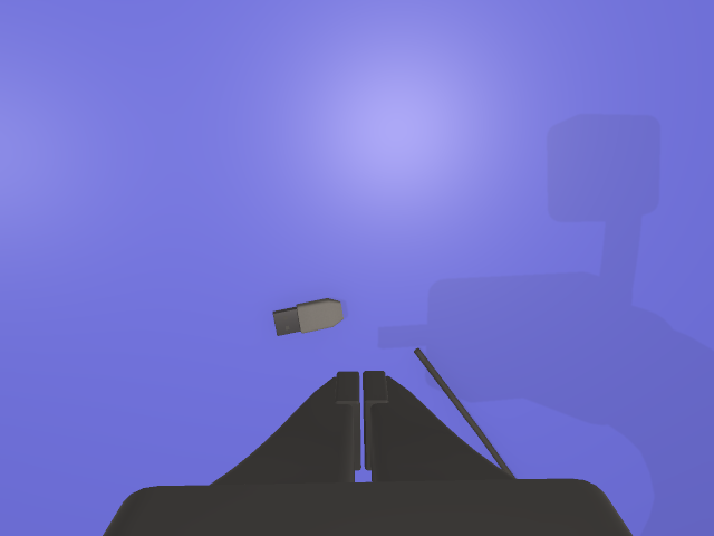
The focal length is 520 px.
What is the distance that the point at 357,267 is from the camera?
267mm

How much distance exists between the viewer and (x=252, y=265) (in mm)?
257

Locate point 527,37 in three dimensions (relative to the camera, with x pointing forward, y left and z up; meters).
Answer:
(0.261, -0.085, 0.115)

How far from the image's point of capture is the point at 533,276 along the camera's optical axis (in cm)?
28.8

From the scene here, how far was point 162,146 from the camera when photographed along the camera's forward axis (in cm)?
23.8

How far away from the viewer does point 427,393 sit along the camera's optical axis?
11.40 inches

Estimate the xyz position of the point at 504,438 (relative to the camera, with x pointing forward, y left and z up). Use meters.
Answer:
(0.305, -0.086, -0.099)

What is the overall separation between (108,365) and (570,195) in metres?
0.253

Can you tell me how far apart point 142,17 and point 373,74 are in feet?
0.343

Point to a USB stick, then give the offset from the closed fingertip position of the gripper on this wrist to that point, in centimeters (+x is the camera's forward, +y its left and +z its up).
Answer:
(308, 316), offset (10.9, 2.5, 1.5)

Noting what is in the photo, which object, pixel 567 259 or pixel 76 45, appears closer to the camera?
pixel 76 45

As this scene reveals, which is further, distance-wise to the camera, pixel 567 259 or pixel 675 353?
pixel 675 353

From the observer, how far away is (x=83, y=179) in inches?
9.21

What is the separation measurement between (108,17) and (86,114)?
42 millimetres

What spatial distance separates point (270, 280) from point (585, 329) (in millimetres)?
182

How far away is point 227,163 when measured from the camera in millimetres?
245

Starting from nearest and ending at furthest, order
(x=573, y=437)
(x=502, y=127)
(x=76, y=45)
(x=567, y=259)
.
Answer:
1. (x=76, y=45)
2. (x=502, y=127)
3. (x=567, y=259)
4. (x=573, y=437)

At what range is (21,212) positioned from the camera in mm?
232
